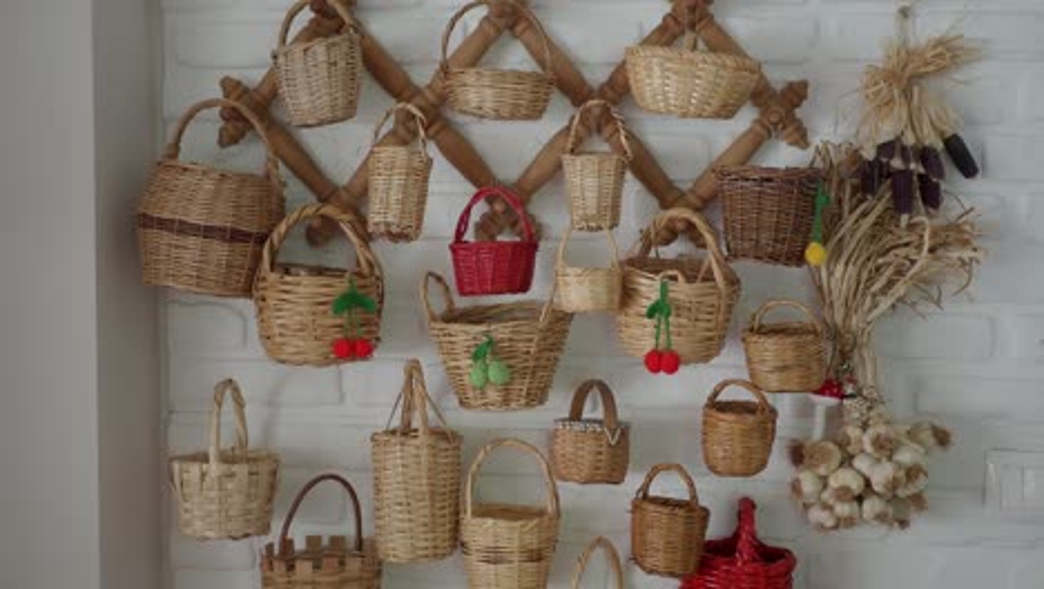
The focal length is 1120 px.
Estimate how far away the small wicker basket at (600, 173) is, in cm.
134.8
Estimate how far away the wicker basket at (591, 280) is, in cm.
132.3
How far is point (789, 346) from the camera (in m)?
1.375
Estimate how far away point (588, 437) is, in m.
1.397
